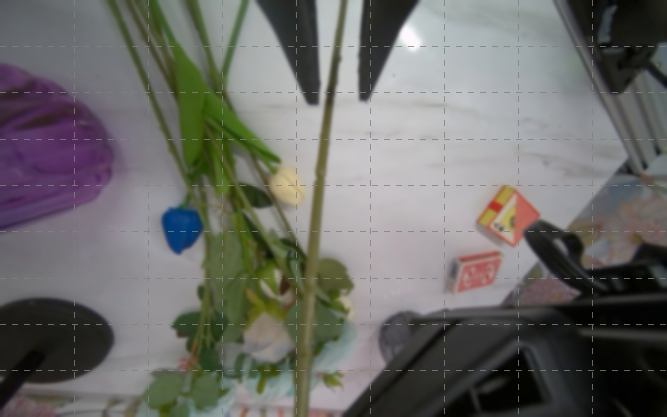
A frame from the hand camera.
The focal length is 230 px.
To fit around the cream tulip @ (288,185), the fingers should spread 4.1 cm.
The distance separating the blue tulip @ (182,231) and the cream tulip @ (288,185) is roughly 11.2 cm.
